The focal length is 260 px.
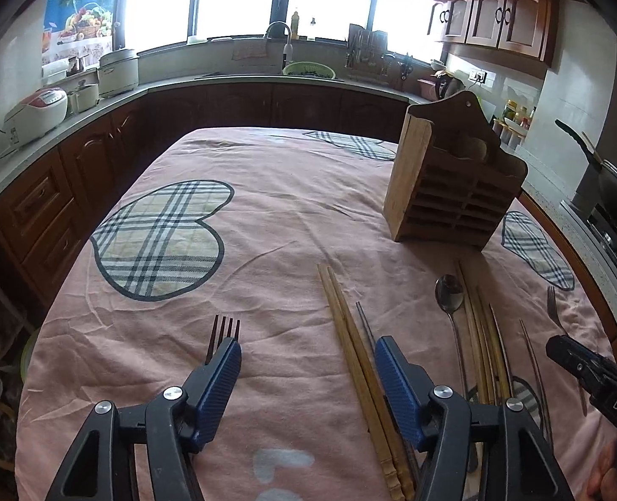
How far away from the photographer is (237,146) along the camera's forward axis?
1.537 ft

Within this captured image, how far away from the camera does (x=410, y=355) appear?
0.196 m

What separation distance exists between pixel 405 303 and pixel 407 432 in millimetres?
180

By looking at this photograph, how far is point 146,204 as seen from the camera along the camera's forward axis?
309mm

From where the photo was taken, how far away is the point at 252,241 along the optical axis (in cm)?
27.2

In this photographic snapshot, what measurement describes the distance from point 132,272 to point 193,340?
0.107m

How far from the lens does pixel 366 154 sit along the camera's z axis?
501 millimetres

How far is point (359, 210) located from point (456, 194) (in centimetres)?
12.9

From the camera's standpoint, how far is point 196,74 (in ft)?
4.754

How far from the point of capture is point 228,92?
1.176 meters

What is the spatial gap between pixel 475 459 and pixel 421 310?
0.151 metres

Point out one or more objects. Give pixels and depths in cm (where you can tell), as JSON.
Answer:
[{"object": "dark fork", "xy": [223, 334]}, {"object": "table", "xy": [263, 239], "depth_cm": 27.7}, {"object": "metal spoon", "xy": [449, 296], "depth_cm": 23.5}, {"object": "slatted wooden utensil holder", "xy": [453, 188], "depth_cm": 25.8}]

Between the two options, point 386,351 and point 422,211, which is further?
point 422,211

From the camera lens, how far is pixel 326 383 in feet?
0.567

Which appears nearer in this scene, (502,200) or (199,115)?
(502,200)

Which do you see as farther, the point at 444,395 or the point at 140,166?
the point at 140,166

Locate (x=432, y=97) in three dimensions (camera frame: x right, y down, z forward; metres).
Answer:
(0.822, -1.049, 1.408)

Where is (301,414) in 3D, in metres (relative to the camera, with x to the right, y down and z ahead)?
(-0.005, 0.111, 0.154)
